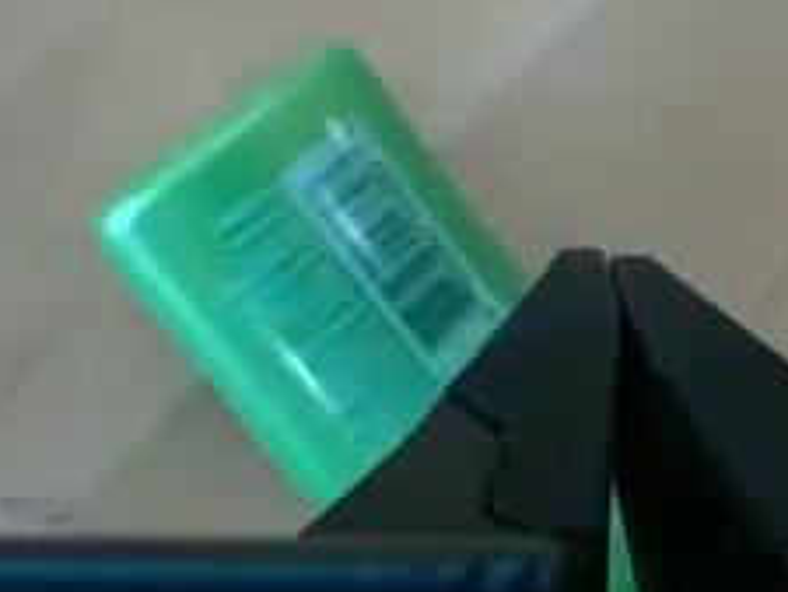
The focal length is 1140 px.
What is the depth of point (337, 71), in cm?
13.4
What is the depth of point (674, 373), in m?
0.080
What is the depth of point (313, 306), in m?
0.129
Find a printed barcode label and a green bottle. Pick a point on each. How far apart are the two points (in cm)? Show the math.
Printed barcode label: at (348, 190), depth ≈ 13.1 cm
Green bottle: at (302, 246), depth ≈ 12.9 cm
Difference in the image plane ≈ 0.8 cm
Depth difference = 13.1 - 12.9 = 0.2 cm
Straight-line distance = sqrt(difference in the image plane^2 + depth difference^2) = sqrt(0.8^2 + 0.2^2) = 0.8 cm
